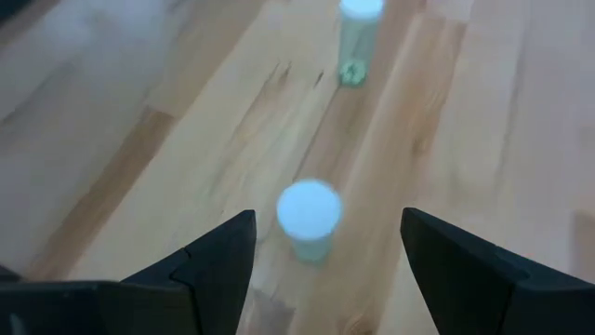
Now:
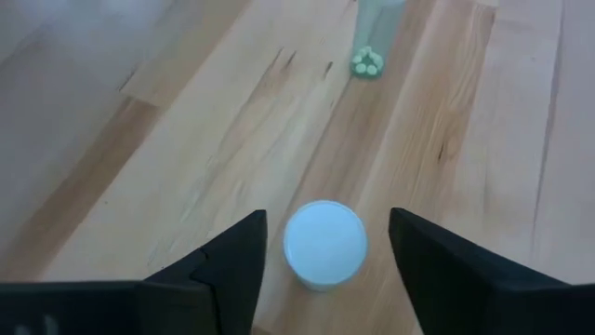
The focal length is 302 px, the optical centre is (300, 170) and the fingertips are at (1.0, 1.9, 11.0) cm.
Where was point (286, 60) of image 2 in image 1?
[284, 71]
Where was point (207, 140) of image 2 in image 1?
[216, 143]
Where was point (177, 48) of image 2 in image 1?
[189, 65]
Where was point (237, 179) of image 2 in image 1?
[242, 173]
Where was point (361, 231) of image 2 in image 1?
[344, 211]
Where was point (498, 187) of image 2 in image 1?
[463, 175]
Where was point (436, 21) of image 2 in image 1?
[414, 35]
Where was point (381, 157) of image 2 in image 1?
[364, 153]
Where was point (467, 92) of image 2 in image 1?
[440, 95]
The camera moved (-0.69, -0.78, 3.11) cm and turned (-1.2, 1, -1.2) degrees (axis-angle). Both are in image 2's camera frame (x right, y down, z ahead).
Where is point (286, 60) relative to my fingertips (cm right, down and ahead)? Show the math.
Same point in image 1: (284, 71)
Lens distortion: small
Without the rotation = (284, 71) rotated by (1.2, -1, 1.2) degrees = (281, 63)
Shift in x = 281 - 286 = -5 px, too small to triangulate
Depth by eye ≈ 20.6 cm
Right of the camera = (x - centre x) × depth / focal length = (286 - 300) × 20.6 / 302 = -1.0 cm
Down from the camera = (y - centre y) × depth / focal length = (60 - 170) × 20.6 / 302 = -7.5 cm
From the fingertips = (right, down, depth) - fingertips = (-1.0, -7.5, 20.6) - (1.0, 1.9, 11.0) = (-2.0, -9.4, 9.6) cm
Between the fingers? no
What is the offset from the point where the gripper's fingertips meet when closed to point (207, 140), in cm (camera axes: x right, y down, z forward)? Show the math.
Same point in image 1: (216, 143)
Lens distortion: small
Without the rotation = (216, 143) rotated by (1.2, -1, 1.2) degrees = (211, 135)
Shift in y = 135 - 140 = -5 px, too small to triangulate
Depth by eye ≈ 18.1 cm
Right of the camera = (x - centre x) × depth / focal length = (207 - 300) × 18.1 / 302 = -5.6 cm
Down from the camera = (y - centre y) × depth / focal length = (140 - 170) × 18.1 / 302 = -1.8 cm
From the fingertips = (right, down, depth) - fingertips = (-5.6, -1.8, 18.1) - (1.0, 1.9, 11.0) = (-6.6, -3.7, 7.1) cm
Between the fingers? no
